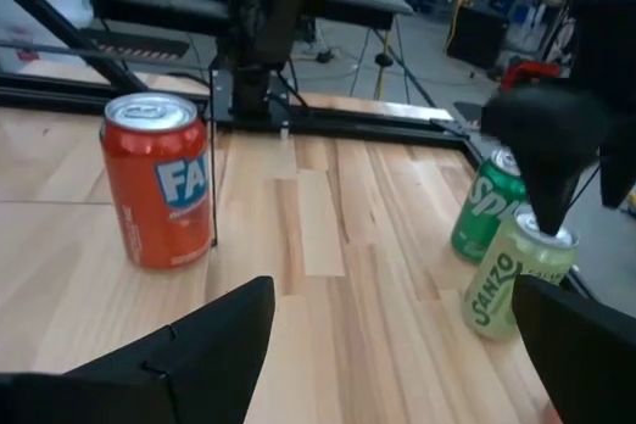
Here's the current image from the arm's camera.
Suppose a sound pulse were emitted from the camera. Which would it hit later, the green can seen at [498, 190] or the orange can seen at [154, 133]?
the green can
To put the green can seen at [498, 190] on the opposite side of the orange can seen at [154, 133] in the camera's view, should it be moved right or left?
left
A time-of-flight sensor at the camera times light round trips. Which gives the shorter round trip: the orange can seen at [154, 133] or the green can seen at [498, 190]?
the orange can
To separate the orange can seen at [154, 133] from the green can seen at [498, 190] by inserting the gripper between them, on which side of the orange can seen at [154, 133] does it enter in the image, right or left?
right
